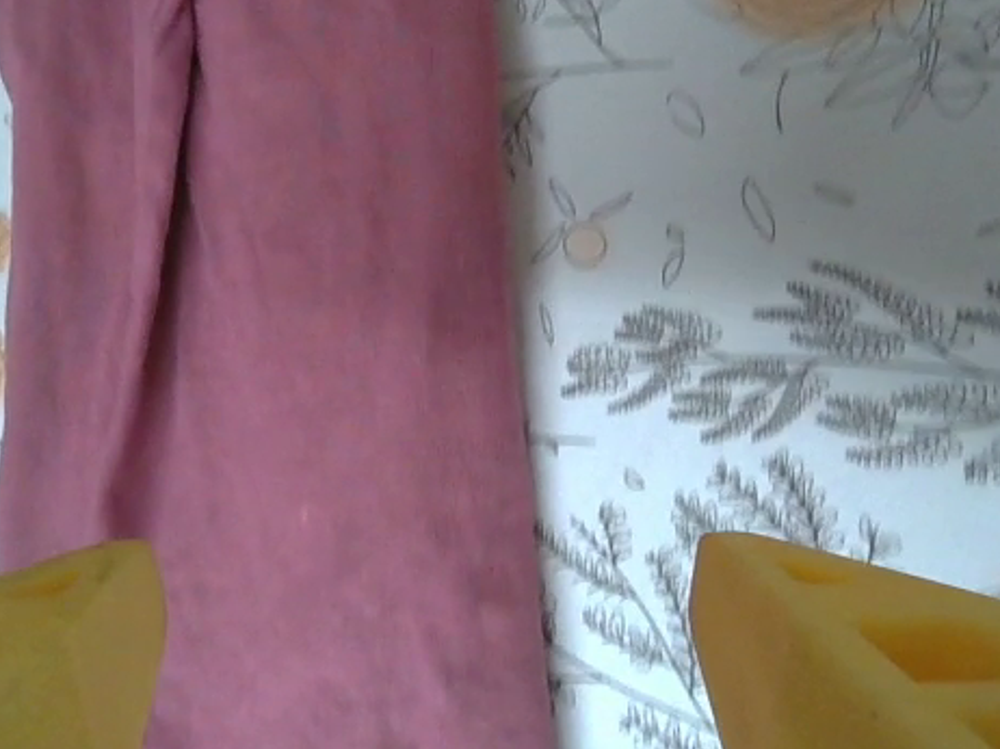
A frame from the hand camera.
State whether the maroon cloth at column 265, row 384 appears left or right of the gripper.
A) right
B) left
-> B
